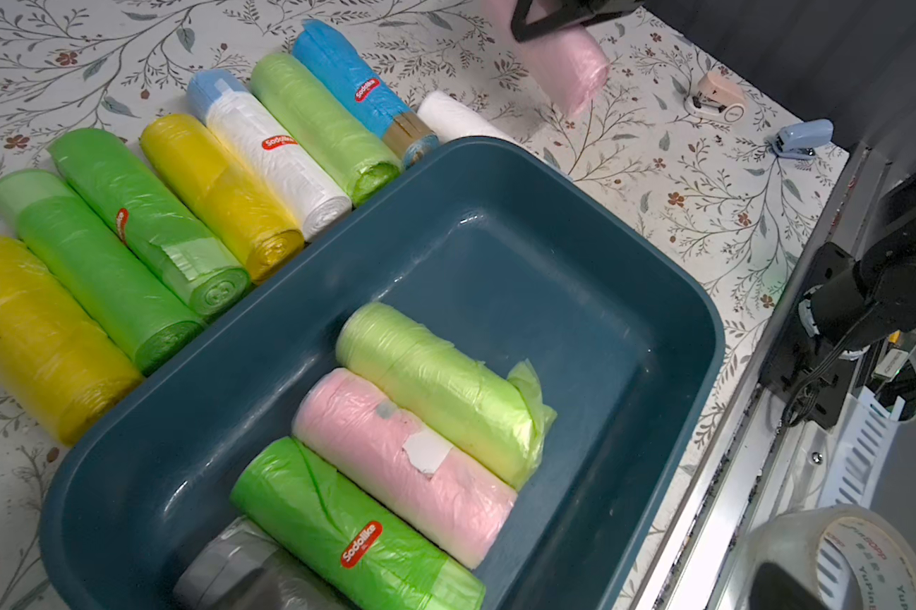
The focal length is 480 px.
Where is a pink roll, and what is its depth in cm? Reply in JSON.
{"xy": [415, 472], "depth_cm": 26.2}
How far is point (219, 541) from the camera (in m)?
0.24
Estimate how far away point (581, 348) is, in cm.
38.2
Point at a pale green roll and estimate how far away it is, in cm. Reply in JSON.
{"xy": [490, 414], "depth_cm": 28.4}
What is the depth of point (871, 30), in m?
0.54
